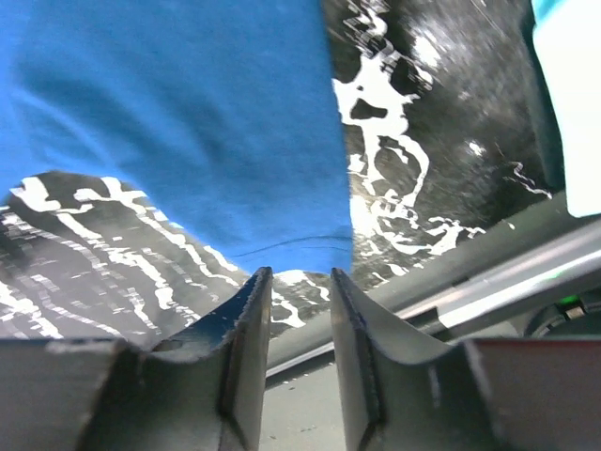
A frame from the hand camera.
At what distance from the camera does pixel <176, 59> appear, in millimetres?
The camera is 161 mm from pixel <176, 59>.
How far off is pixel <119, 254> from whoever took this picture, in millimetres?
246 mm.
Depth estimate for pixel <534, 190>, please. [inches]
Its depth is about 6.8 in.
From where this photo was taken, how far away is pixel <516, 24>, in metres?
The camera is 0.137 m from pixel <516, 24>.
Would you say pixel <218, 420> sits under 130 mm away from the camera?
yep
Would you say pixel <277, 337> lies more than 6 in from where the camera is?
yep
